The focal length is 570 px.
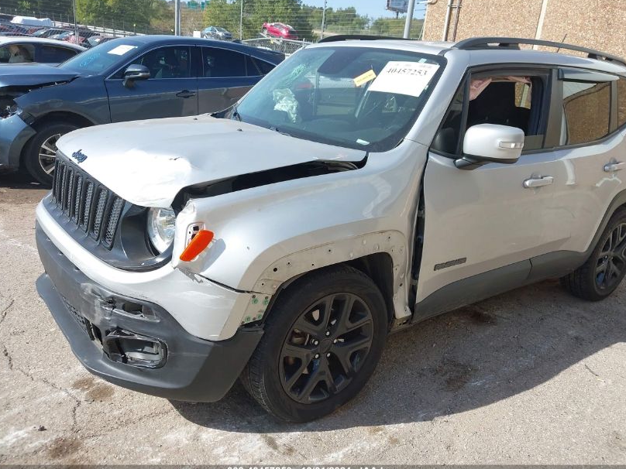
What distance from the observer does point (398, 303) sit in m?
3.08

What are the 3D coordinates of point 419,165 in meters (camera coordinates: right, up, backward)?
(0.55, 0.36, -2.95)

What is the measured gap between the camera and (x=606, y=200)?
417 cm

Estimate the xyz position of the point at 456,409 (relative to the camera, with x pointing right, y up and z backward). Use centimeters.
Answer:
(79, -96, -312)

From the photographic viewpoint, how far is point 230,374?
97.4 inches

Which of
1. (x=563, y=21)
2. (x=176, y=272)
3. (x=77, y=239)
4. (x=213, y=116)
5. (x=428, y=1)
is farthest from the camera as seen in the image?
(x=428, y=1)

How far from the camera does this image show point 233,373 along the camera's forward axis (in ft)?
8.13

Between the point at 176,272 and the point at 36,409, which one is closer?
the point at 176,272

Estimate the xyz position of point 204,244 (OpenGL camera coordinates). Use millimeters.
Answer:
(-434, -42, -2278)

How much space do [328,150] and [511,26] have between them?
10.7 m

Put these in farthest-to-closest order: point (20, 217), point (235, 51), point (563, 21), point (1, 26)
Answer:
1. point (1, 26)
2. point (563, 21)
3. point (235, 51)
4. point (20, 217)

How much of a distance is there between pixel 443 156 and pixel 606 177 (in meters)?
1.73

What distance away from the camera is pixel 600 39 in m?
10.1

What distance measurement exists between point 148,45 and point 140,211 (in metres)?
5.40

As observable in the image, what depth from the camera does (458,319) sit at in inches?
165

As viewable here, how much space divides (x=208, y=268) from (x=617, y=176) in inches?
130

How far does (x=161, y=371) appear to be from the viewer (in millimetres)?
2452

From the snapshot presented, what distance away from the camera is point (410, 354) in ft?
11.9

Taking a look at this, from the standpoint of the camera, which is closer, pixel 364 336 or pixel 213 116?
pixel 364 336

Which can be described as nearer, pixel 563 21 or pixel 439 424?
pixel 439 424

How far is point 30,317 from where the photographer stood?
367cm

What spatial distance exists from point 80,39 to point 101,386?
26139 millimetres

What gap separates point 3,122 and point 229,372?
5291 mm
